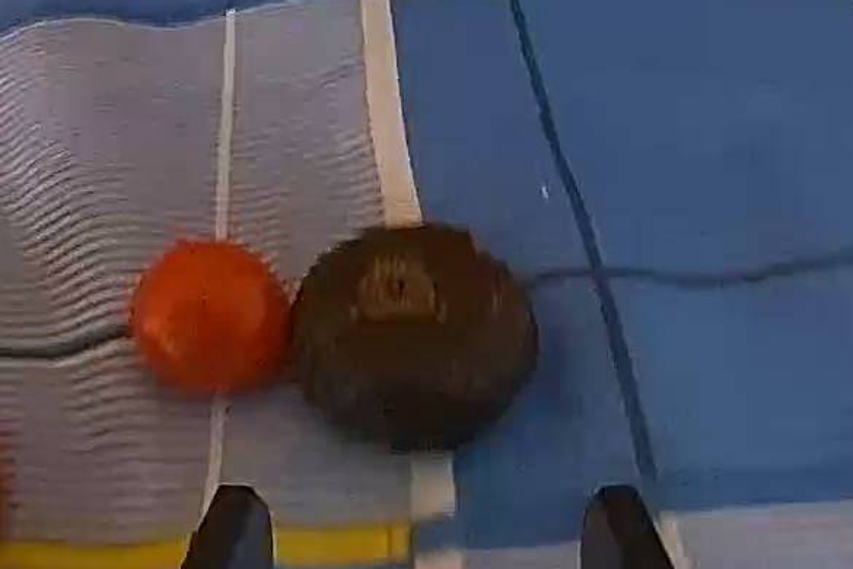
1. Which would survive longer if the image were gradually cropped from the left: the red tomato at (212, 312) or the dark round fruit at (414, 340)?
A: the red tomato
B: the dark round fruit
B
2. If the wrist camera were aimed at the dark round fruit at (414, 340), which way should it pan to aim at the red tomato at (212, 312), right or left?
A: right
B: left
B
